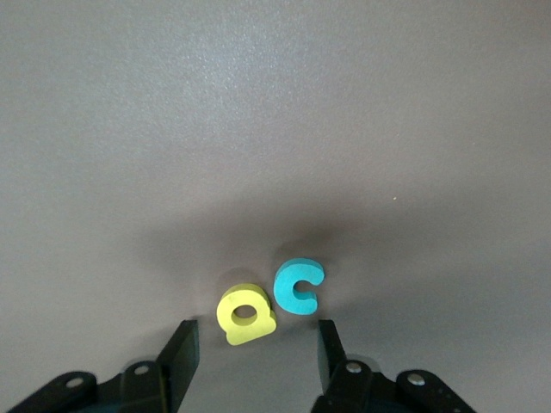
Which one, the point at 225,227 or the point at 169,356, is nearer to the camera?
the point at 169,356

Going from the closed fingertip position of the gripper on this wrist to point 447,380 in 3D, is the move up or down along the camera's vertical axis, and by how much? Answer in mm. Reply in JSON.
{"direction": "down", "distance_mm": 23}

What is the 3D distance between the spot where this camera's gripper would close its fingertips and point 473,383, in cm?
11.1

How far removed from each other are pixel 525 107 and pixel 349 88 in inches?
3.05

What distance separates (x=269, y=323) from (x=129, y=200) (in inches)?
3.31

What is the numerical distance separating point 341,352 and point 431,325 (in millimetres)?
60

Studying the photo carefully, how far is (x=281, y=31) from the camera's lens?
137 millimetres

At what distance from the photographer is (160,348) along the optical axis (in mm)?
161

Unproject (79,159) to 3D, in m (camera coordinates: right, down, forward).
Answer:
(-0.087, -0.022, 0.145)

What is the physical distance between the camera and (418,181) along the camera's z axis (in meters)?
0.15

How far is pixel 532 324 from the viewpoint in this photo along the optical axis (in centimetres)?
16.1

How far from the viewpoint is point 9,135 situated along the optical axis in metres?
0.14

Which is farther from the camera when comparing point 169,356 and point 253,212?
point 253,212

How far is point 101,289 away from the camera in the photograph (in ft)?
0.51

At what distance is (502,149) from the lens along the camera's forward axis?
0.15 meters

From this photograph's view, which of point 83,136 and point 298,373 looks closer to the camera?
point 83,136

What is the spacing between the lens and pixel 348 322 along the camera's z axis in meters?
0.16

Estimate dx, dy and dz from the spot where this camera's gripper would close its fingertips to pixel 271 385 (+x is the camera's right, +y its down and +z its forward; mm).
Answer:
(7, 25, 1)

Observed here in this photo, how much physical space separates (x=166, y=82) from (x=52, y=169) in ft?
0.21

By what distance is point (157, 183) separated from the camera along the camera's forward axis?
0.15 m

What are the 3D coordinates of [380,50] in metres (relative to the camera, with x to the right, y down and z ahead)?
(0.043, -0.067, 0.139)

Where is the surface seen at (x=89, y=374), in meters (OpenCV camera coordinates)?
(-0.062, 0.054, 0.109)

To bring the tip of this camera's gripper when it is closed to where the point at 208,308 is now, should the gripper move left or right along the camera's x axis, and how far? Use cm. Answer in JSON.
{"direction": "left", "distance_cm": 2.2}

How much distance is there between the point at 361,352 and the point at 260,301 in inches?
2.28

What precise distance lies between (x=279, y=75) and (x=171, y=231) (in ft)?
0.27
